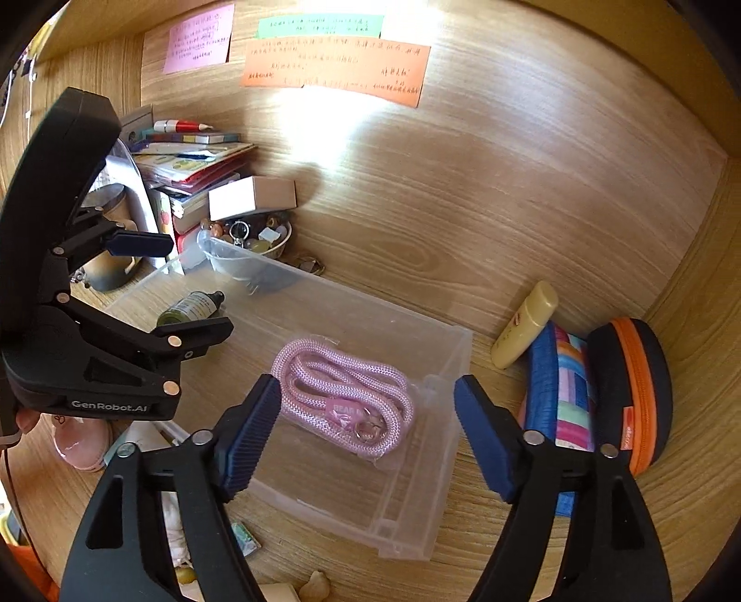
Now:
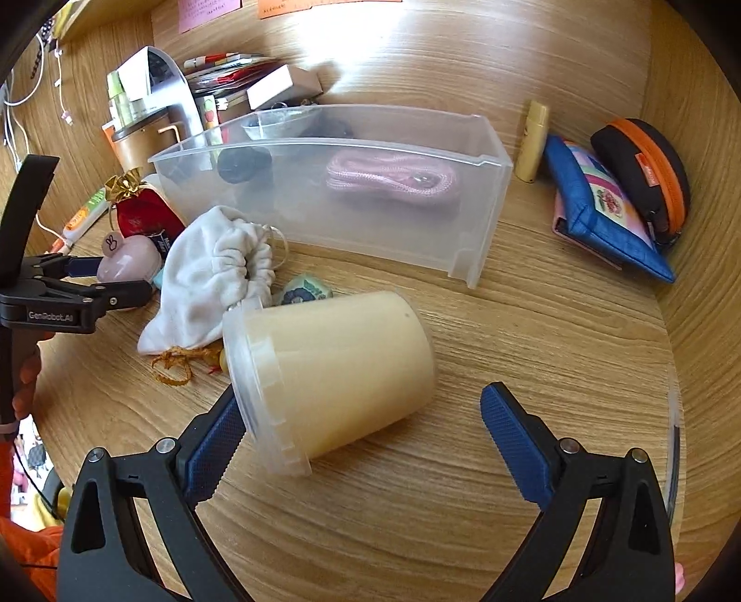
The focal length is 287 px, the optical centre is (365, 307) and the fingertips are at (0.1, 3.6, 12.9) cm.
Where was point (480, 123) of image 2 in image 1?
[460, 340]
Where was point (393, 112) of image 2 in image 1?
[362, 303]
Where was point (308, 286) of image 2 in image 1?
[240, 531]
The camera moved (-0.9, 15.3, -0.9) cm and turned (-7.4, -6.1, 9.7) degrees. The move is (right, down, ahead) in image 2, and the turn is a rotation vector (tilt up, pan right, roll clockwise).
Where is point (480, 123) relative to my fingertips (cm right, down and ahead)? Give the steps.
Same point in image 1: (460, 340)
Lens distortion: too large to triangulate
Depth: about 20.3 cm
Right of the camera: about 10.3 cm
Down from the camera: about -16.4 cm
Offset = (right, down, depth) - fingertips = (10.3, -16.4, 20.3) - (0.1, 3.6, 12.9) = (10.2, -20.0, 7.4) cm
Between the fingers? no
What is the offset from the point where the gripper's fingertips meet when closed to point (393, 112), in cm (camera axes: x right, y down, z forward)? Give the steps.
Same point in image 1: (362, 303)
Lens distortion: too large to triangulate
Depth: about 22.6 cm
Right of the camera: about 2.6 cm
Down from the camera: about -18.5 cm
Offset = (right, down, depth) - fingertips = (2.6, -18.5, 22.6) - (0.1, 3.6, 12.9) = (2.5, -22.1, 9.7) cm
Between the fingers? no
